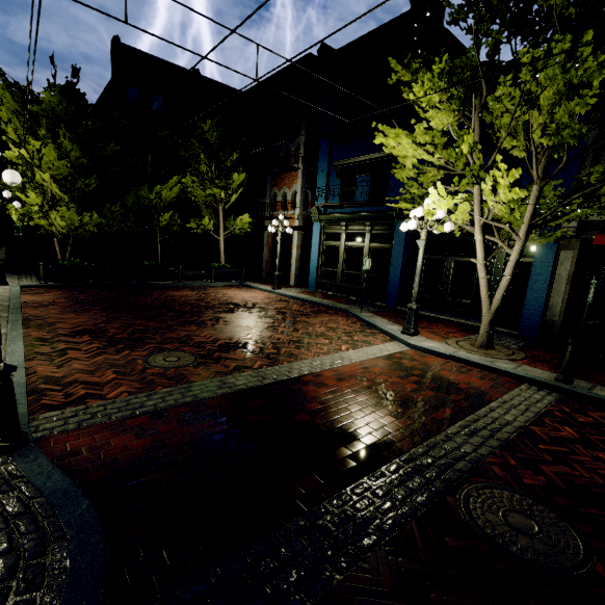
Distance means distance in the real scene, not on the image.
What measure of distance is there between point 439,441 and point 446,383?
7.52 feet

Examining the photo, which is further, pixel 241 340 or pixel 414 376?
pixel 241 340

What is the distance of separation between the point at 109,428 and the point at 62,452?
1.80ft

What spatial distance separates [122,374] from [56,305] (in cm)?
677

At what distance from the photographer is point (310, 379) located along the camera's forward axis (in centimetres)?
595

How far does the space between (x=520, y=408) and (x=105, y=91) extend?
33727 mm

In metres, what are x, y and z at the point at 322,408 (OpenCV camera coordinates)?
(0.30, 1.58, 4.92)

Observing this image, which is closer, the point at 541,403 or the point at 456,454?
the point at 456,454

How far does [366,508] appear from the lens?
303 centimetres

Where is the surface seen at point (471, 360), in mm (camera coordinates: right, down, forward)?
(3750, 1292, 7465)

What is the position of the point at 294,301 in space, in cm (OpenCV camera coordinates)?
(-35, -1, 1446)

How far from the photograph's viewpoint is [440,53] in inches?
272

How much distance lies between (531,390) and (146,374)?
23.1ft

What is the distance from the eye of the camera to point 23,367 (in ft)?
16.8

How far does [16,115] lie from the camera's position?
11.9 m

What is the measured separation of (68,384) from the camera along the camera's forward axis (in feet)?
16.4

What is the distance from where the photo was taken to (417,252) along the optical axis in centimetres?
1428

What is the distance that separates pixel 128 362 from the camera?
240 inches

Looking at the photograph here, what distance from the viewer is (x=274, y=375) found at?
236 inches

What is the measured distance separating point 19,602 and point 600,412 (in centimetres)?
767

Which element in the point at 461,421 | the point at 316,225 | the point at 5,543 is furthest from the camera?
the point at 316,225

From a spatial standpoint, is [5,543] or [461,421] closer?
[5,543]

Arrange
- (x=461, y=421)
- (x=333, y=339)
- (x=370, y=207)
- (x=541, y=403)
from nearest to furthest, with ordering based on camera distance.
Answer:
(x=461, y=421)
(x=541, y=403)
(x=333, y=339)
(x=370, y=207)
